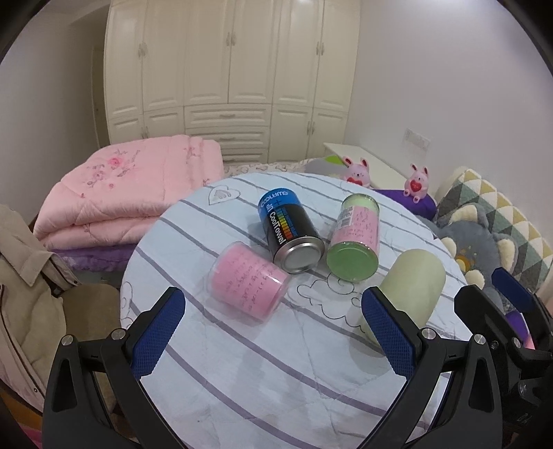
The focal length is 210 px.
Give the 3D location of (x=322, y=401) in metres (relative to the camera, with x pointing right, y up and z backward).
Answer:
(0.045, -0.154, -0.137)

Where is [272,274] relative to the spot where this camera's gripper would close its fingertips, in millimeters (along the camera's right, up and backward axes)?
(1, -8, -63)

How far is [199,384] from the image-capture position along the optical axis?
141 mm

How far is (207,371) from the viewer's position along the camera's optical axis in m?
0.153

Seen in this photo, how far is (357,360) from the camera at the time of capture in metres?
0.170

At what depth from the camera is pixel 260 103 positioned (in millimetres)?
1655

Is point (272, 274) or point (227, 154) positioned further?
point (227, 154)

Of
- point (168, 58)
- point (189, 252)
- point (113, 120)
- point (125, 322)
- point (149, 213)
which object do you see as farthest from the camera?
point (113, 120)

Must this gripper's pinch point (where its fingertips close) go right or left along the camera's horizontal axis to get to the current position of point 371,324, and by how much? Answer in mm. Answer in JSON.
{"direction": "right", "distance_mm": 51}

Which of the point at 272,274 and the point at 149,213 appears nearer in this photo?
the point at 272,274

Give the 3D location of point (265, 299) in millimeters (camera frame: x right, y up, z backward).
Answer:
(-5, -63, -180)

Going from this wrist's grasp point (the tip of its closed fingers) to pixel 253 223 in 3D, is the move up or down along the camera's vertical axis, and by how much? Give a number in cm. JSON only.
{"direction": "up", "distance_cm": 4.0}

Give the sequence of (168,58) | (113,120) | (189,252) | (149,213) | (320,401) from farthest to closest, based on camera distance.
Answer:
(113,120) > (168,58) > (149,213) > (189,252) > (320,401)

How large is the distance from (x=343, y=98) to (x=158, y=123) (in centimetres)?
176.4

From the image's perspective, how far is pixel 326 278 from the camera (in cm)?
25.7

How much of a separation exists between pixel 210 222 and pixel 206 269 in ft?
0.314

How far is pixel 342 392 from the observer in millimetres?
144

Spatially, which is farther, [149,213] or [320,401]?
[149,213]

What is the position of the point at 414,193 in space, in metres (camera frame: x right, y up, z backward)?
(0.616, 0.145, -0.764)

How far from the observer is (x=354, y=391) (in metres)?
0.143

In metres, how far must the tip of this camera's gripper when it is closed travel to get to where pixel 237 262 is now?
0.072

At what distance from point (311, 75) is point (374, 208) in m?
1.849

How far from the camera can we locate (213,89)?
1486 mm

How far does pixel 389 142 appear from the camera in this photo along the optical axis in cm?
136.5

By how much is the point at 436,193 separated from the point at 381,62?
124.7 centimetres

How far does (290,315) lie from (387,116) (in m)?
1.716

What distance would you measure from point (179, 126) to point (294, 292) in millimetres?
1889
